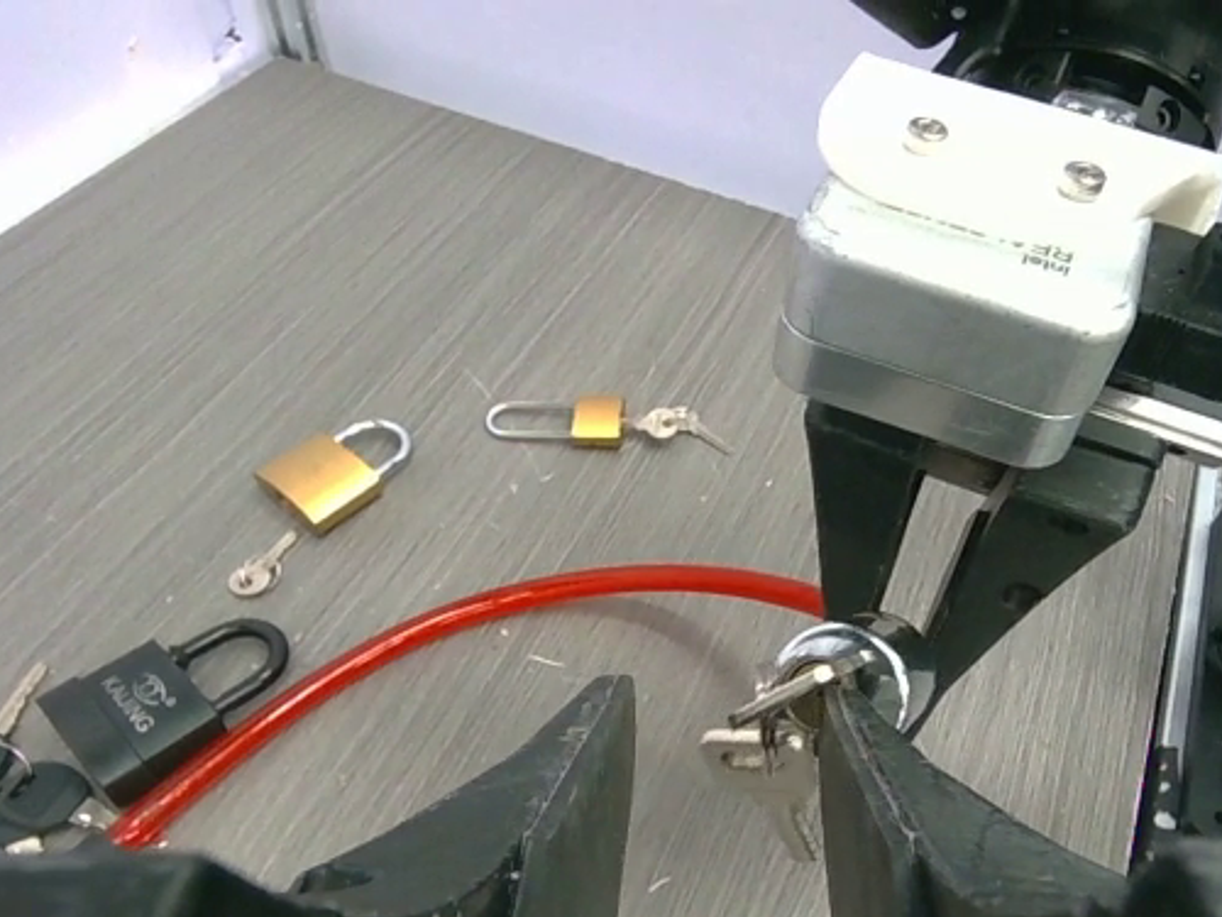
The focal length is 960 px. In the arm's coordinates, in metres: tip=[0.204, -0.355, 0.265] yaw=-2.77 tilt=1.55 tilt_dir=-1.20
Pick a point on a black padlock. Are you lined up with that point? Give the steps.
Black padlock: pixel (130, 720)
Going straight down, the gripper lands at: (716, 747)
Offset right in the image ≈ -0.220 m
Offset up in the image ≈ 0.112 m
Image right, in the arm's axes = (cos(yaw), sin(yaw)) = (cos(-2.77), sin(-2.77)) = (-0.932, -0.363)
Image up, in the arm's axes = (-sin(yaw), cos(yaw)) = (0.363, -0.932)
Move = offset right × image right + offset up × image up = -0.220 × (-0.932, -0.363) + 0.112 × (0.363, -0.932) = (0.246, -0.025) m
New position = tip + move = (0.204, -0.355) + (0.246, -0.025) = (0.450, -0.380) m
Distance to move = √(0.246² + (-0.025)²) = 0.247 m
Lined up (within 0.02 m)? 0.247 ≥ 0.02, so no
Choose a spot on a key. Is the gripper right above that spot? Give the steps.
Key: pixel (260, 573)
Going straight down, the gripper lands at: (716, 747)
Offset right in the image ≈ -0.204 m
Offset up in the image ≈ 0.202 m
Image right, in the arm's axes = (cos(yaw), sin(yaw)) = (cos(-2.77), sin(-2.77)) = (-0.932, -0.363)
Image up, in the arm's axes = (-sin(yaw), cos(yaw)) = (0.363, -0.932)
Move = offset right × image right + offset up × image up = -0.204 × (-0.932, -0.363) + 0.202 × (0.363, -0.932) = (0.263, -0.114) m
New position = tip + move = (0.204, -0.355) + (0.263, -0.114) = (0.467, -0.469) m
Distance to move = √(0.263² + (-0.114)²) = 0.287 m
Lined up (within 0.02 m)? 0.287 ≥ 0.02, so no
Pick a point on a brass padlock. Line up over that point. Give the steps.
Brass padlock: pixel (321, 478)
Going straight down, the gripper lands at: (716, 747)
Offset right in the image ≈ -0.183 m
Offset up in the image ≈ 0.249 m
Image right, in the arm's axes = (cos(yaw), sin(yaw)) = (cos(-2.77), sin(-2.77)) = (-0.932, -0.363)
Image up, in the arm's axes = (-sin(yaw), cos(yaw)) = (0.363, -0.932)
Move = offset right × image right + offset up × image up = -0.183 × (-0.932, -0.363) + 0.249 × (0.363, -0.932) = (0.261, -0.166) m
New position = tip + move = (0.204, -0.355) + (0.261, -0.166) = (0.465, -0.521) m
Distance to move = √(0.261² + (-0.166)²) = 0.309 m
Lined up before the move (within 0.02 m)? 0.309 ≥ 0.02, so no
